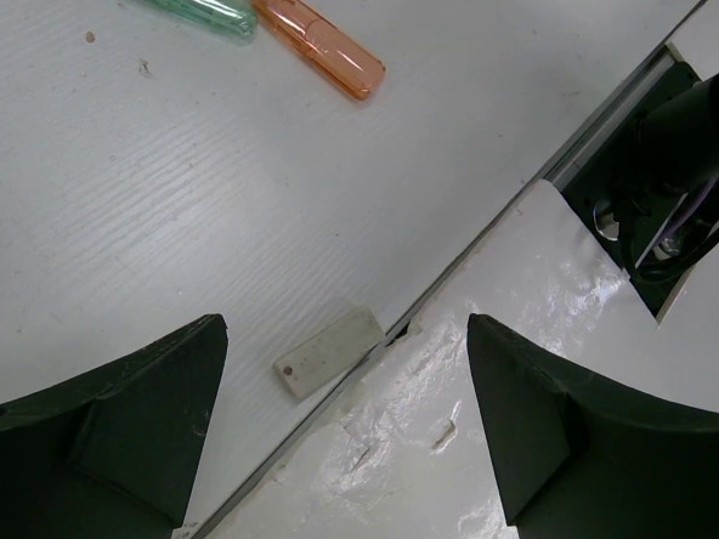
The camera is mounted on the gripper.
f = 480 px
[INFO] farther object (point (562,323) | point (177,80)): point (562,323)
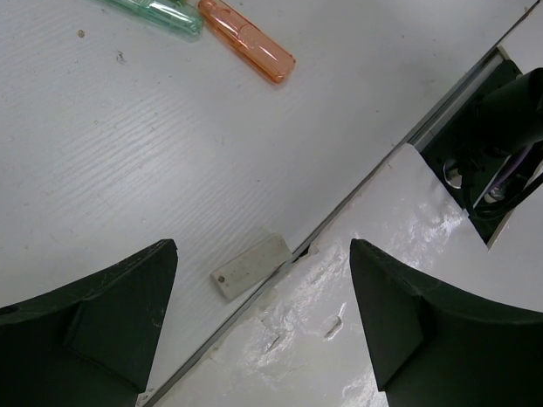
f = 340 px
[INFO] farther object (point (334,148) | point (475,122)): point (475,122)
